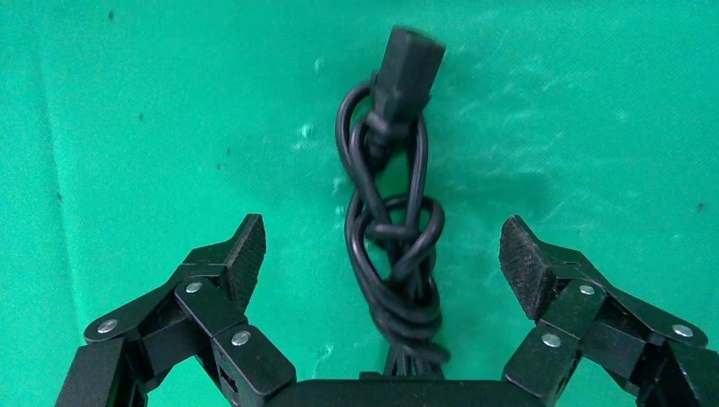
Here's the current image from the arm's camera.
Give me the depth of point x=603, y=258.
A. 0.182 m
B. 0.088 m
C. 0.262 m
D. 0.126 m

A

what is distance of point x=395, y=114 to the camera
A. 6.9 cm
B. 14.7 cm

B

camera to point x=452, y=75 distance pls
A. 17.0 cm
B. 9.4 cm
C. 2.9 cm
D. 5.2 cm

A

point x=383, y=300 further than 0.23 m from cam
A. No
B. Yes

A

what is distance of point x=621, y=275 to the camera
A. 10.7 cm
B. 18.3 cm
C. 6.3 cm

B

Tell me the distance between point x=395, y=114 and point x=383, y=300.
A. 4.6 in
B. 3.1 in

B

